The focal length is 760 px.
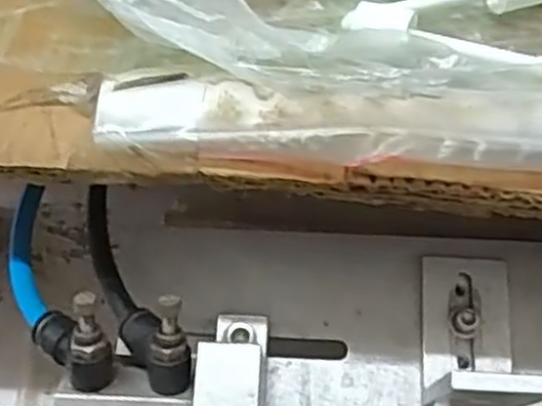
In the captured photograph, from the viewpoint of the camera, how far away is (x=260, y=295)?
319 millimetres

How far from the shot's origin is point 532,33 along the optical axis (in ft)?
0.949

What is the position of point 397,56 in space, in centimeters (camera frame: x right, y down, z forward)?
(4.1, -4.7, 24.2)

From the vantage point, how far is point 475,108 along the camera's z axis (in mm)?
244

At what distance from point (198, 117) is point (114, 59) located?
0.059 metres

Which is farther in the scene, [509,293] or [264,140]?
[509,293]

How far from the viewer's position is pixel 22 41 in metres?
0.292

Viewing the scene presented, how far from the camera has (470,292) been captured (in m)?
0.312

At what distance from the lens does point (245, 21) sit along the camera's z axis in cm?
24.1

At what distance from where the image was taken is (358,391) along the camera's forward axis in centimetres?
30.5

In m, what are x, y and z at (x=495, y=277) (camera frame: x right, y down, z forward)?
(0.093, 0.031, 0.313)

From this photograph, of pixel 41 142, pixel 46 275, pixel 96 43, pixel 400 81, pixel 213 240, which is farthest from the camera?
pixel 46 275

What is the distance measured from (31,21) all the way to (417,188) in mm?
167

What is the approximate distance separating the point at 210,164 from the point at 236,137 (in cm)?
1.3

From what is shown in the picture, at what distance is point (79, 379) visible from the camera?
252 mm

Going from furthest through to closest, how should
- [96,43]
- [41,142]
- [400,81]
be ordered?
1. [96,43]
2. [41,142]
3. [400,81]

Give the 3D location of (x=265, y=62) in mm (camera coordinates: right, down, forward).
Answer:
(-2, -44, 234)

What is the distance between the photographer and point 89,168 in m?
0.254

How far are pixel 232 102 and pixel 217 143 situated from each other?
0.64 inches

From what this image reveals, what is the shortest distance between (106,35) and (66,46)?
16mm

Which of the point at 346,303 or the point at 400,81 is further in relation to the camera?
the point at 346,303

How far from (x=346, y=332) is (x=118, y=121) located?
13.0cm

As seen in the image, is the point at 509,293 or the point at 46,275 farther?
the point at 46,275
